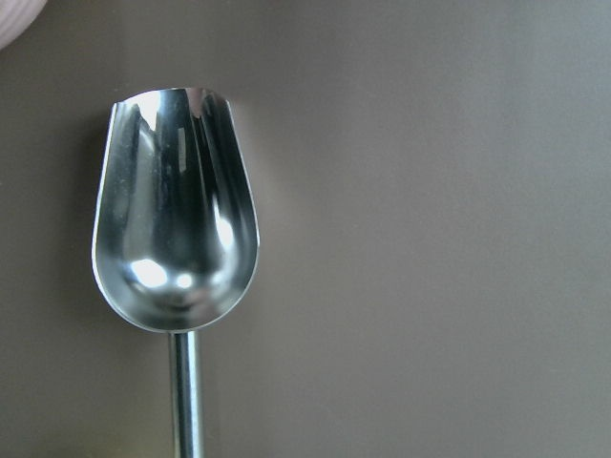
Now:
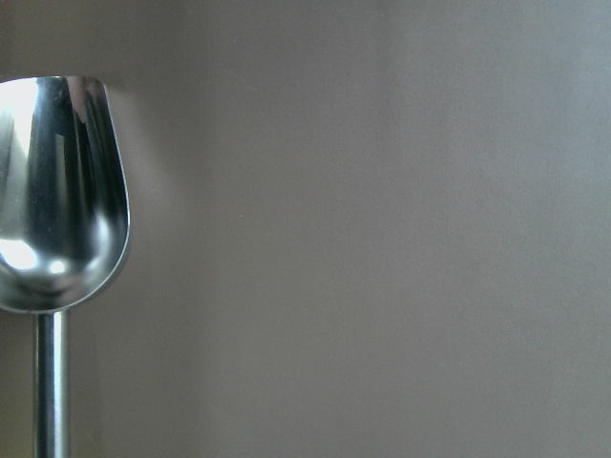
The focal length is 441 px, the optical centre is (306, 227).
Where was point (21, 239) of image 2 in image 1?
[148, 255]
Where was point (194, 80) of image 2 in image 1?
[309, 87]
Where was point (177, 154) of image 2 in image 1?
[292, 164]
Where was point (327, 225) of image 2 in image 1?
[444, 234]
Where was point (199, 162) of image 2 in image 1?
[314, 172]
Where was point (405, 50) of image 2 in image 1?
[533, 47]
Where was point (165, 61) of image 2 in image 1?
[280, 68]
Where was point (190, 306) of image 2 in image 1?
[305, 314]
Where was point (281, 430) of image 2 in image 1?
[392, 430]
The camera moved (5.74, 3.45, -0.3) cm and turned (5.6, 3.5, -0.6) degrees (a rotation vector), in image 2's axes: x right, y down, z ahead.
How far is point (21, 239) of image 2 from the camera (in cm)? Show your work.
In image 1: (148, 255)
Lens distortion: small
Corrected for the turn = (148, 255) rotated by (-5.6, -3.5, 0.6) degrees = (114, 298)
Disparity in x = 114 - 21 = 93 px
Pixels from centre = 114 - 306 = -192 px
Depth = (focal length * move right - pixels from centre * move ahead) / disparity = (441 * 5.74 - (-192) * (-0.3)) / 93 = (2531.34 - 57.6) / 93 = 2473.74 / 93 = 26.6 cm
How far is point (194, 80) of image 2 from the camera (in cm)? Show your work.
In image 1: (309, 87)
Lens distortion: small
Corrected for the turn = (309, 87) rotated by (-5.6, -3.5, 0.6) degrees = (283, 133)
Disparity in x = 283 - 194 = 89 px
Pixels from centre = 283 - 306 = -23 px
Depth = (focal length * move right - pixels from centre * move ahead) / disparity = (441 * 5.74 - (-23) * (-0.3)) / 89 = (2531.34 - 6.9) / 89 = 2524.44 / 89 = 28.4 cm
